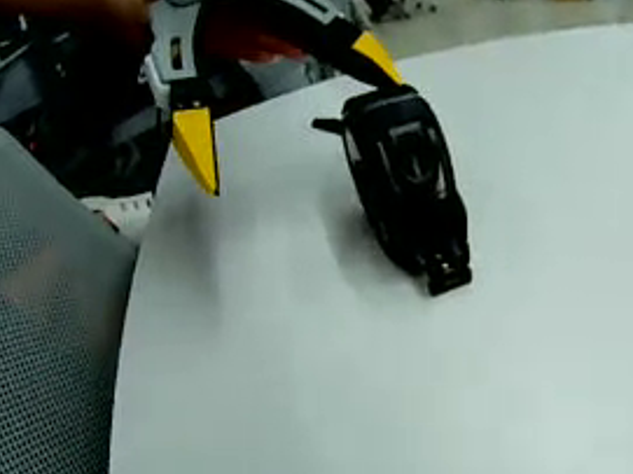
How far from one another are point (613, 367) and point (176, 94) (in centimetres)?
26.9

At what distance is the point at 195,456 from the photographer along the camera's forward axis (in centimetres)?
20.7

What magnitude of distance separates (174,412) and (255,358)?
0.052 meters

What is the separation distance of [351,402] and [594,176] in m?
0.215

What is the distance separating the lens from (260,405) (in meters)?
0.222

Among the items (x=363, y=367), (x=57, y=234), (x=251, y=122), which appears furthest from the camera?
(x=251, y=122)

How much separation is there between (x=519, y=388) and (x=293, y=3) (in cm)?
26.3

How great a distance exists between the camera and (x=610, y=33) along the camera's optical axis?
52.8cm

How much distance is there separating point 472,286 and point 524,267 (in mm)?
29

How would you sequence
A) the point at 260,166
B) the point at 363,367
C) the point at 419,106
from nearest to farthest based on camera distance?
1. the point at 363,367
2. the point at 419,106
3. the point at 260,166

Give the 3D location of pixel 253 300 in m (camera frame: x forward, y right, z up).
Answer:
(0.292, -0.038, -0.036)

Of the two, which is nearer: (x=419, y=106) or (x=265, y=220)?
(x=419, y=106)

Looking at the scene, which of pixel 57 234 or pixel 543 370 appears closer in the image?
pixel 543 370

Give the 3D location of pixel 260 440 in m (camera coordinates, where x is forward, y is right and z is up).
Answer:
(0.203, -0.028, -0.086)

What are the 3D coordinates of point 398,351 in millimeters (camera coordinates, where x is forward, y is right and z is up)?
(220, 36, -52)

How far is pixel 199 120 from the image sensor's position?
0.278 m

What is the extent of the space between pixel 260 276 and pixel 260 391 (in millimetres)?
94

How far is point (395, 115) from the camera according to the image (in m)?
0.258

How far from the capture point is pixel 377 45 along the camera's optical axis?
297 millimetres

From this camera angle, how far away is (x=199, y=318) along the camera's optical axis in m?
0.295

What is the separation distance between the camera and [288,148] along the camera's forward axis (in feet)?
1.547

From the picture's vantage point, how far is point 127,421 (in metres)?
0.241

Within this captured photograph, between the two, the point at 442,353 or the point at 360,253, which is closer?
the point at 442,353
